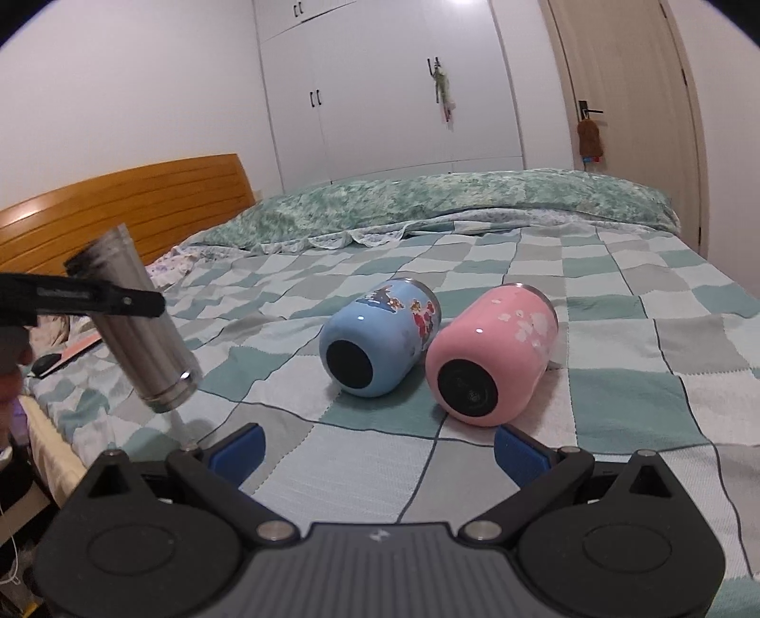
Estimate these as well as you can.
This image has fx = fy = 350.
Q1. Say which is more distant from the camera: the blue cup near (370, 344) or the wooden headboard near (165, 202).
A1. The wooden headboard

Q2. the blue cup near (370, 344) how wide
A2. Approx. 7.4 cm

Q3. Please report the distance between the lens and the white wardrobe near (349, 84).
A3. Approx. 186.5 cm

